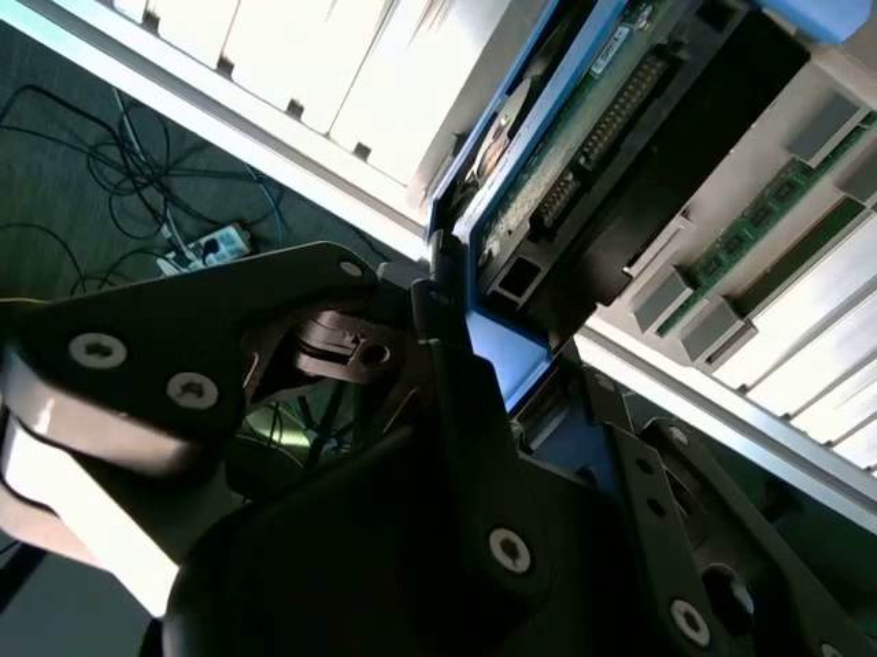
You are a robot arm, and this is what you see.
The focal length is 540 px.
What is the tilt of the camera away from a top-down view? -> Approx. 33 deg
